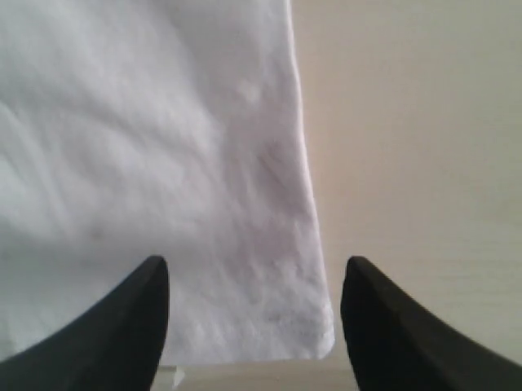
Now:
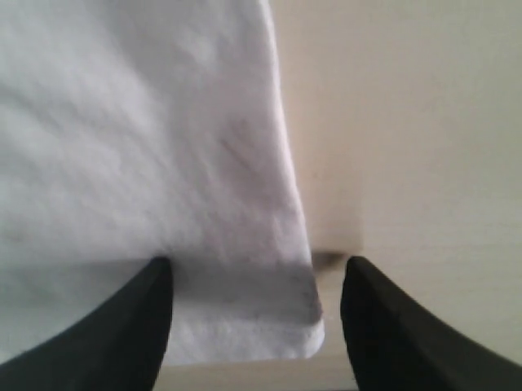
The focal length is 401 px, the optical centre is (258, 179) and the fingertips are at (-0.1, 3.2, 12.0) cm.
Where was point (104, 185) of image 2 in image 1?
[169, 195]
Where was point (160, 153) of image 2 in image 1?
[213, 170]
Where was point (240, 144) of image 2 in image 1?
[272, 161]
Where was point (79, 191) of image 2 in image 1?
[149, 199]
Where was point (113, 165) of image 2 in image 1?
[177, 179]
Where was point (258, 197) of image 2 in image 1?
[284, 205]
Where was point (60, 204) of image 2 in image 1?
[134, 210]
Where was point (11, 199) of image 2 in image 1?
[98, 203]
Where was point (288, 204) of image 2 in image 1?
[306, 211]
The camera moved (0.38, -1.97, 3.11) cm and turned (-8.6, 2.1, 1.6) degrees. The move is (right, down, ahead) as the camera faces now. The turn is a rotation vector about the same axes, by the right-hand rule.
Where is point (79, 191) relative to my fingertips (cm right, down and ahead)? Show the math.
In image 1: (149, 199)
Lens distortion: small
Without the rotation = (149, 199) rotated by (8.6, -2.1, -1.6) degrees = (132, 142)
Parallax in x = 132 − 79 = 53 px
Pixels from centre = 132 − 258 = -126 px
Depth = (focal length × move right − pixels from centre × move ahead) ÷ parallax = (401 × 0.38 − (-126) × 3.11) ÷ 53 = (152.38 − (-391.86)) ÷ 53 = 544.24 ÷ 53 = 10.3 cm
Right of the camera = (x − centre x) × depth ÷ focal length = (79 − 258) × 10.3 ÷ 401 = -4.6 cm
Down from the camera = (y − centre y) × depth ÷ focal length = (191 − 179) × 10.3 ÷ 401 = 0.3 cm
Offset = (right, down, depth) − fingertips = (-4.6, 0.3, 10.3) − (-0.1, 3.2, 12.0) = (-4.5, -2.9, -1.7) cm
If I closed now, would that point be between the fingertips? no
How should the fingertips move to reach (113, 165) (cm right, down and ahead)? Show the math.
In image 1: (177, 179)
Lens distortion: small
Without the rotation = (177, 179) rotated by (8.6, -2.1, -1.6) degrees = (160, 121)
Parallax in x = 160 − 113 = 47 px
Pixels from centre = 160 − 258 = -98 px
Depth = (focal length × move right − pixels from centre × move ahead) ÷ parallax = (401 × 0.38 − (-98) × 3.11) ÷ 47 = (152.38 − (-304.78)) ÷ 47 = 457.16 ÷ 47 = 9.7 cm
Right of the camera = (x − centre x) × depth ÷ focal length = (113 − 258) × 9.7 ÷ 401 = -3.5 cm
Down from the camera = (y − centre y) × depth ÷ focal length = (165 − 179) × 9.7 ÷ 401 = -0.3 cm
Offset = (right, down, depth) − fingertips = (-3.5, -0.3, 9.7) − (-0.1, 3.2, 12.0) = (-3.4, -3.5, -2.3) cm
If I closed now, would that point be between the fingertips? no
